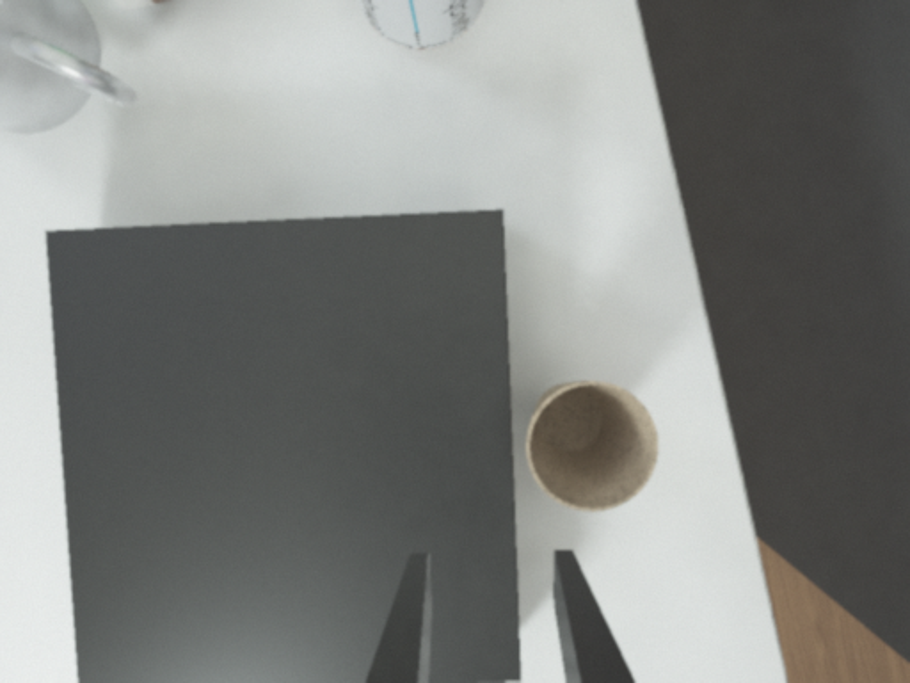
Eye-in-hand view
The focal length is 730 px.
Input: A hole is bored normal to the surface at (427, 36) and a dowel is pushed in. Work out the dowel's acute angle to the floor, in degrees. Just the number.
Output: 0
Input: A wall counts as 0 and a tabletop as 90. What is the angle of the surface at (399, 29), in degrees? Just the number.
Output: 0
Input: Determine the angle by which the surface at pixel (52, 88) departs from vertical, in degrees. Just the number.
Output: 3
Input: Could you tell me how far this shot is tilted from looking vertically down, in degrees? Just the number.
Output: 3
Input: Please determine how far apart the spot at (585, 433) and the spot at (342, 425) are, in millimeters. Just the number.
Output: 126
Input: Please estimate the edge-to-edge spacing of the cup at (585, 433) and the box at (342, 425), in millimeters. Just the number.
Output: 8
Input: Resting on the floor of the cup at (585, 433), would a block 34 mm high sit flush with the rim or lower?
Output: yes
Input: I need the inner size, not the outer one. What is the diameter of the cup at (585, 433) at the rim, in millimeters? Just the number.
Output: 52
